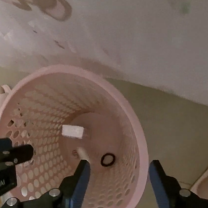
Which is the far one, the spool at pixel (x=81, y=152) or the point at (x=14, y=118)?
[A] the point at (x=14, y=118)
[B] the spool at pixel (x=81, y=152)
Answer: B
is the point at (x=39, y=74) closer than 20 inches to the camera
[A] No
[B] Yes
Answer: B
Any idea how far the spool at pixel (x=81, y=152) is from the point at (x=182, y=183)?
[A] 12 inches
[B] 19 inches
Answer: A
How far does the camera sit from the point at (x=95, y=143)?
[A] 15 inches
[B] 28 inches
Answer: A
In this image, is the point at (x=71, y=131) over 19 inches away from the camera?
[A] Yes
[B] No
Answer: B
